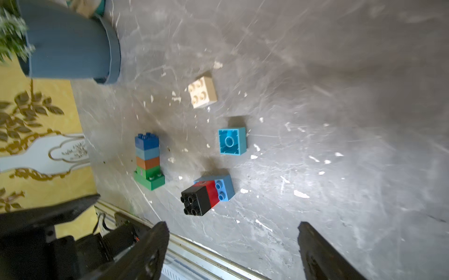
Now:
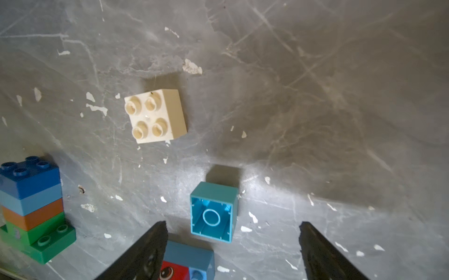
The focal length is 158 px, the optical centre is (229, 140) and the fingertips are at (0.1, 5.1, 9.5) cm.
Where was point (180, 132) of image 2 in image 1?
[212, 97]
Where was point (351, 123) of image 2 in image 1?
[300, 72]
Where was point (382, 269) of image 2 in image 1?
[346, 172]
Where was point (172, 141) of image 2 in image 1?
[210, 107]
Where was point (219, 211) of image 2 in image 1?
[233, 137]
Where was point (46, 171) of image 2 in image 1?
[154, 138]
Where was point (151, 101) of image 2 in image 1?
[198, 83]
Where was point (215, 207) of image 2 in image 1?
[231, 135]
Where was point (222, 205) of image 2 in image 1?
[234, 131]
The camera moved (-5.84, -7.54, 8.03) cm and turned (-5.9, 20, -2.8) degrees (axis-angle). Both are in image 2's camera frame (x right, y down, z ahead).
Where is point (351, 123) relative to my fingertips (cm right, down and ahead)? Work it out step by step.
Match in image 1: (300, 72)
Lens distortion: small
Corrected for the turn = (300, 72) rotated by (5.9, -20, 2.8) degrees = (246, 61)
Shift in x = 246 - 351 = -105 px
Pixels from centre = 246 - 229 = 17 px
Depth = (focal length * move right - pixels from centre * move ahead) / shift = (158 * (-5.84) - 17 * 8.03) / (-105) = (-922.72 - 136.51) / (-105) = -1059.23 / (-105) = 10.1 cm
Right of the camera = (x - centre x) * depth / focal length = (351 - 229) * 10.1 / 158 = 7.8 cm
Down from the camera = (y - centre y) * depth / focal length = (123 - 140) * 10.1 / 158 = -1.1 cm
Offset = (right, down, depth) - fingertips = (7.8, -1.1, 10.1) - (0.1, 5.1, 9.5) = (7.7, -6.2, 0.6) cm
Between the fingers? no
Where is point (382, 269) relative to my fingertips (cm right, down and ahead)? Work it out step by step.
Match in image 1: (346, 172)
Lens distortion: small
Corrected for the turn = (346, 172) rotated by (5.9, -20, 2.8) degrees = (274, 155)
Shift in y = 155 - 269 = -114 px
Pixels from centre = 155 - 140 = 15 px
Depth = (focal length * move down - pixels from centre * move ahead) / shift = (158 * (-7.54) - 15 * 8.03) / (-114) = (-1191.32 - 120.45) / (-114) = -1311.77 / (-114) = 11.5 cm
Right of the camera: about 11.1 cm
Down from the camera: about 8.8 cm
Offset = (right, down, depth) - fingertips = (11.1, 8.8, 11.5) - (0.1, 5.1, 9.5) = (11.0, 3.7, 2.0) cm
Between the fingers? no
